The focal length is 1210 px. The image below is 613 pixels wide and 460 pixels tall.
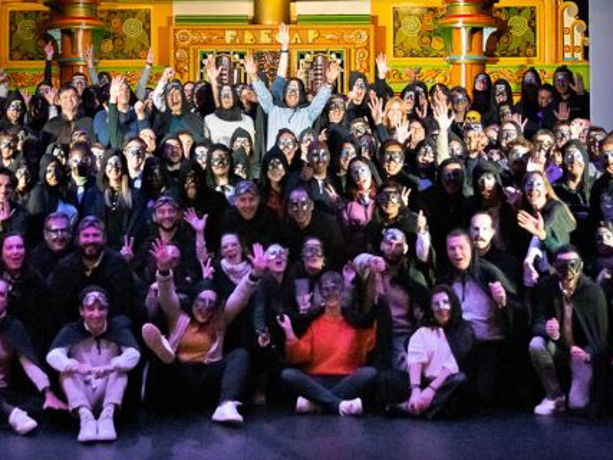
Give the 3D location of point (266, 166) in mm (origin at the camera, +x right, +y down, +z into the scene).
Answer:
(-243, -385, 7258)

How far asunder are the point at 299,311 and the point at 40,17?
7.72 meters

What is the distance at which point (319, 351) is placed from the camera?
6078 mm

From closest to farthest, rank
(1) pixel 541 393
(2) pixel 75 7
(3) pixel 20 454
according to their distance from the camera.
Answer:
(3) pixel 20 454, (1) pixel 541 393, (2) pixel 75 7

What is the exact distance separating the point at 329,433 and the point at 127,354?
1.00m

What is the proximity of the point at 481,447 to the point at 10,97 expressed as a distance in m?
5.23

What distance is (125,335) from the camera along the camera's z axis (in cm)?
567

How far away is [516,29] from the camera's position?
12857mm

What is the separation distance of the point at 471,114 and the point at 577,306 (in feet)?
14.9

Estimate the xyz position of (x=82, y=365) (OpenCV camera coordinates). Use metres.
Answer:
(-1.03, 0.63, 5.54)

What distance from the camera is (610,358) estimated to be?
19.5 feet

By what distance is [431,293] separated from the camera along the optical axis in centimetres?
596

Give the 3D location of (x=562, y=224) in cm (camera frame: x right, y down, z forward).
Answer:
(140, -3, 665)

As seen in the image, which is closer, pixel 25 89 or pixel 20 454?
pixel 20 454

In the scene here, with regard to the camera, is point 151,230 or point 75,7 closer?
point 151,230

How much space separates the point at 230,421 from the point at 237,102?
379 centimetres

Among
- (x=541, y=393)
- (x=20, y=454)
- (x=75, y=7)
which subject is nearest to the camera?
(x=20, y=454)

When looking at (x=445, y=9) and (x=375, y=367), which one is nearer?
(x=375, y=367)

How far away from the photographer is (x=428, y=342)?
5.88 m

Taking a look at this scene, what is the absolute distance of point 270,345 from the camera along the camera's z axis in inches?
239

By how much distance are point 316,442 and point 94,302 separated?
3.98ft

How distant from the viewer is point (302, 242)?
661 centimetres

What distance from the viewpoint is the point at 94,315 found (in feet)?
18.3
